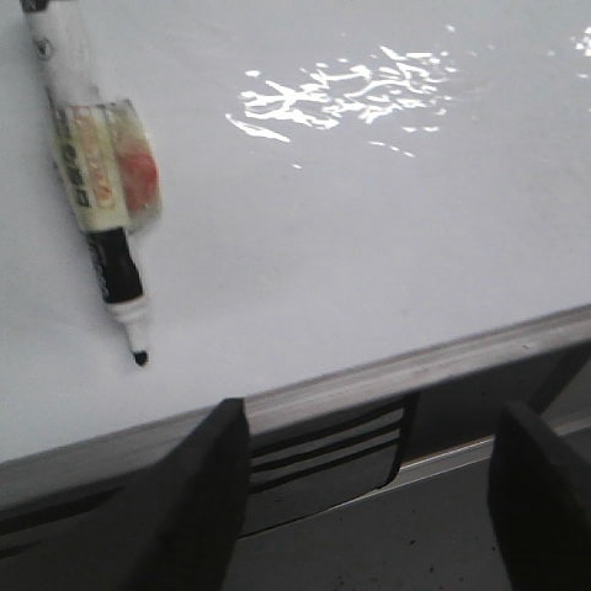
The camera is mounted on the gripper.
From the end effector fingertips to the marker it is 0.13 meters.
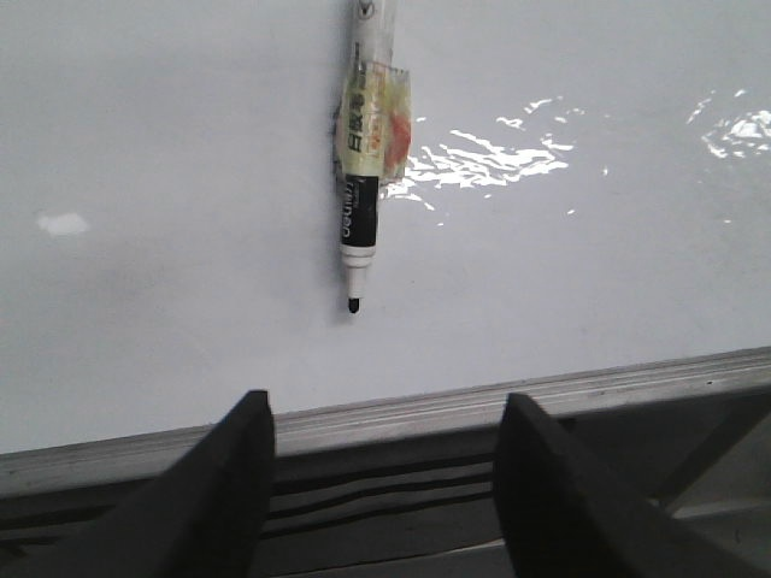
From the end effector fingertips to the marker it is 0.13 meters.
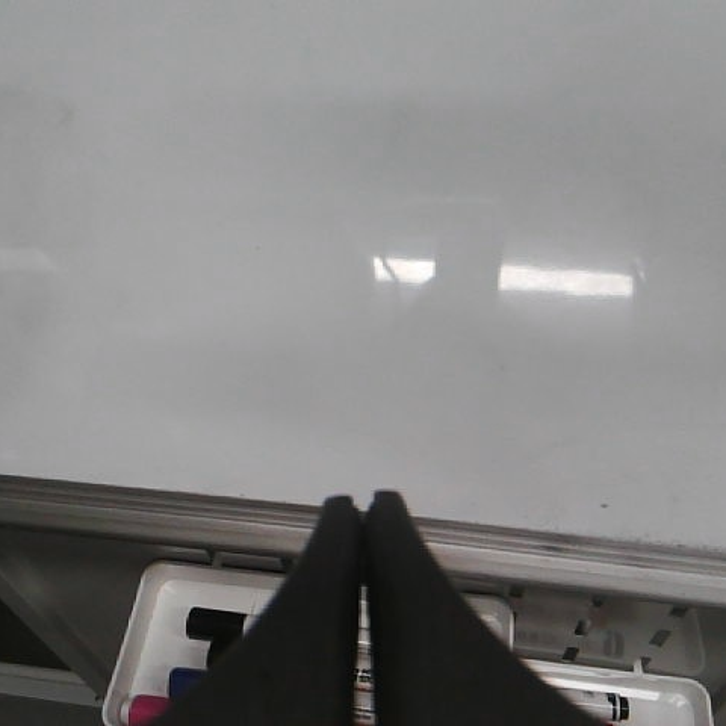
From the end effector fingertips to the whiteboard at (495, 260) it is 0.14 meters.
